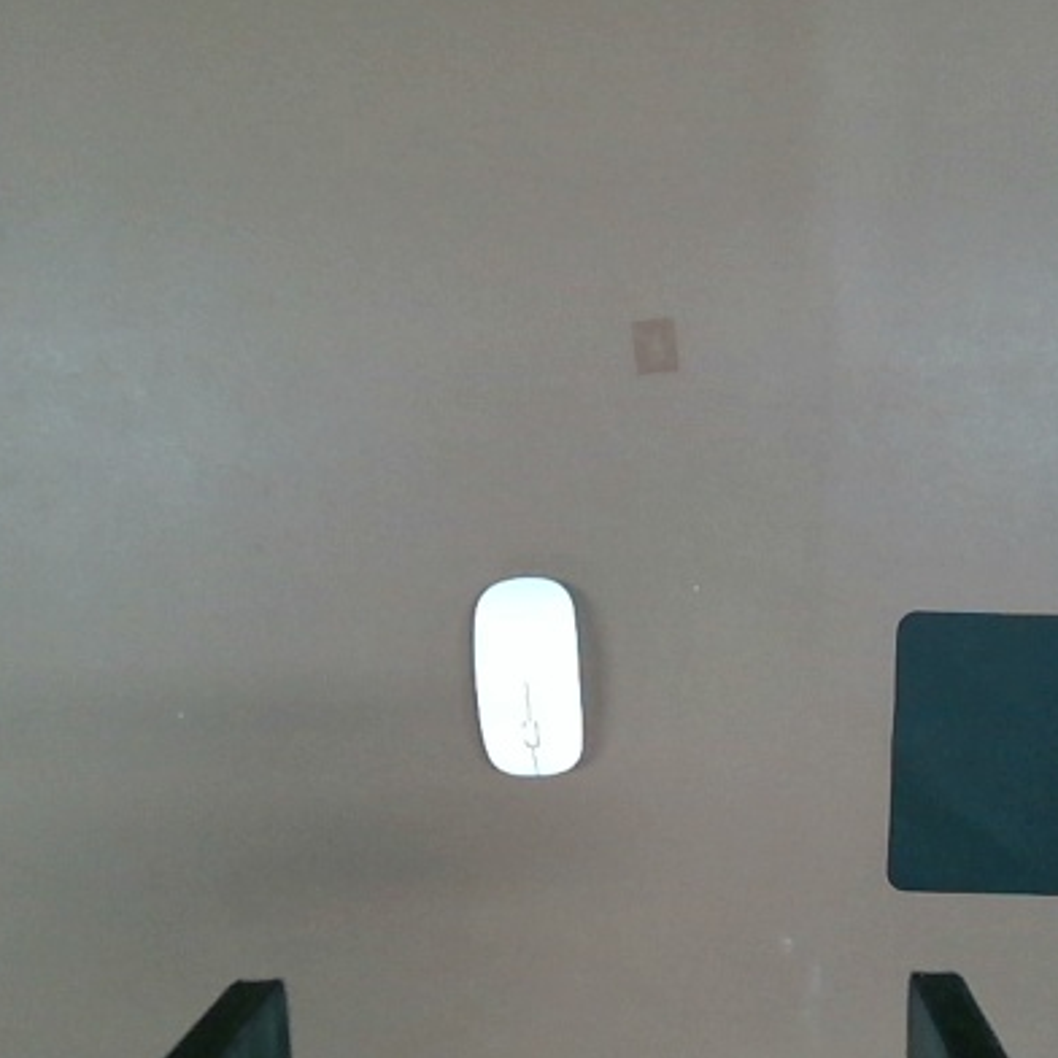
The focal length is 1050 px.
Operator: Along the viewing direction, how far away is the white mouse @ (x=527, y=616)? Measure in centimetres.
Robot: ~58.1 cm
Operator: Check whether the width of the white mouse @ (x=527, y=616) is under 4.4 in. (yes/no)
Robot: yes
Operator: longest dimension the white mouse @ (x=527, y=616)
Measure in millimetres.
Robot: ~113 mm
